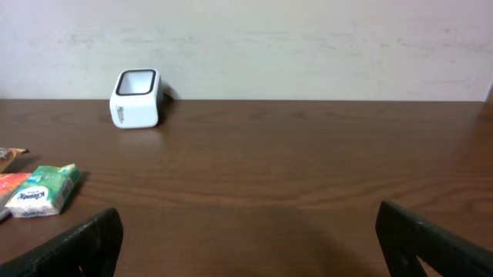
From the spot where the gripper fingertips meet, where is the white barcode scanner? I want three numbers in millimeters, along the camera axes x right, y down, z forward.
(-201, -112, 375)

